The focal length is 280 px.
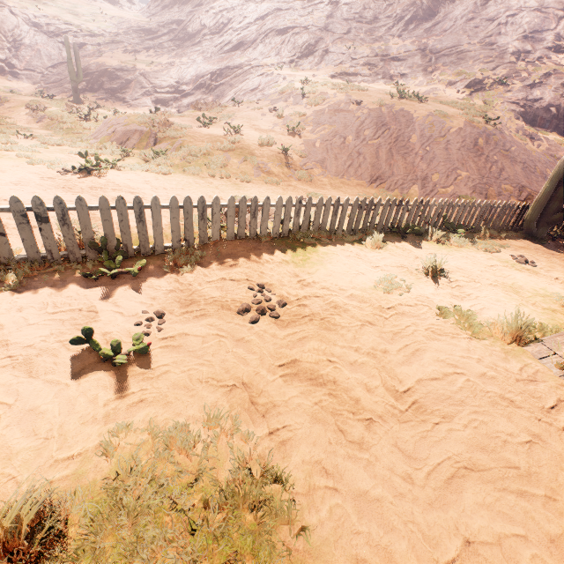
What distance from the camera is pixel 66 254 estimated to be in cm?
435

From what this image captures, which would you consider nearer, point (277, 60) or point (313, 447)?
point (313, 447)

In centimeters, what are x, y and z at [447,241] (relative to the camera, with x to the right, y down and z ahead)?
(444, -110, 757)

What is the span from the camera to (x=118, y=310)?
363 cm

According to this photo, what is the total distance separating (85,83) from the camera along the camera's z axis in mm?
30031

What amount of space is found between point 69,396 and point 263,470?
186 cm

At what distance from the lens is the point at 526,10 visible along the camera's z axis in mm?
26672

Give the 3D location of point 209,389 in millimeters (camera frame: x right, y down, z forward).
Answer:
(-725, 1076, 2811)

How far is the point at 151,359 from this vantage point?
3.03m

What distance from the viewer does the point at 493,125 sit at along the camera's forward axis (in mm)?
15312

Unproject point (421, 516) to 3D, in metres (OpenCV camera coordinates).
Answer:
(1.05, 1.76, 2.12)

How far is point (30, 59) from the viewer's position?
3247cm

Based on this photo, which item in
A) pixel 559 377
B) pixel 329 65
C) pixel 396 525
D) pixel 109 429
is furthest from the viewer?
pixel 329 65

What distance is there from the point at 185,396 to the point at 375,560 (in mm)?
1914

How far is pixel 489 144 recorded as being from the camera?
1324cm

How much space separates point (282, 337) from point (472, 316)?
9.10 feet

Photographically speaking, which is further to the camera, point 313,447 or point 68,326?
point 68,326

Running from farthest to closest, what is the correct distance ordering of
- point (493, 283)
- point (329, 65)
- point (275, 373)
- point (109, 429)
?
point (329, 65)
point (493, 283)
point (275, 373)
point (109, 429)

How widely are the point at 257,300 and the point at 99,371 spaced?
214 cm

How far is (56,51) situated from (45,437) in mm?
49399

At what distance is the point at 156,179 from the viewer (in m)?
8.91

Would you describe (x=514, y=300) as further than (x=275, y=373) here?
Yes

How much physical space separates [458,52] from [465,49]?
2.29ft
